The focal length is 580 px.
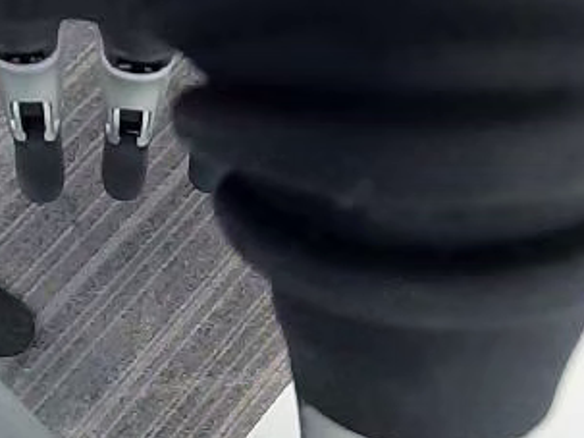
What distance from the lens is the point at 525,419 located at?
0.269 feet

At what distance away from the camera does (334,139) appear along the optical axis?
63 millimetres

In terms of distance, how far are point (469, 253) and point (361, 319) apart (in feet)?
0.043

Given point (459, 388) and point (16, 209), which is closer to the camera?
point (459, 388)

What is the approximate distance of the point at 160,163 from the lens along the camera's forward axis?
1.984 feet

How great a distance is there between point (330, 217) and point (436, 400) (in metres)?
0.026

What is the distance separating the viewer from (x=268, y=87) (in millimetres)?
68

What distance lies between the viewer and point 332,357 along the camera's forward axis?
0.237 ft

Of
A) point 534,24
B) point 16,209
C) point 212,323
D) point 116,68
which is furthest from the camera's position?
point 212,323

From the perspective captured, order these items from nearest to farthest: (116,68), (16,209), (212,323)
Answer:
(116,68)
(16,209)
(212,323)

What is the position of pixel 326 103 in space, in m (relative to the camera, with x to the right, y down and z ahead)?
(0.003, -0.012, 0.064)

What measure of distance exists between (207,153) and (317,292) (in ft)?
0.073

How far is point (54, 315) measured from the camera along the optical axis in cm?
54.0

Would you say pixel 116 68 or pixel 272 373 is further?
pixel 272 373

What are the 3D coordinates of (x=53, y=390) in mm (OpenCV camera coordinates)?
(-236, 170, 534)

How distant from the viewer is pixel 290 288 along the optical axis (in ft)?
0.229

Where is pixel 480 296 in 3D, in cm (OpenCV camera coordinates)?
(1.9, 0.8, 6.5)

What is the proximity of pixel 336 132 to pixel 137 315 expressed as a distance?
1.819 ft

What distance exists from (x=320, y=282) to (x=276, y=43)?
2.7cm

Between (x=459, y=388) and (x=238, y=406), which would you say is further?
(x=238, y=406)

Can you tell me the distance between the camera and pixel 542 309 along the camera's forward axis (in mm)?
68

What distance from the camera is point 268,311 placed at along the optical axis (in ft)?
2.151
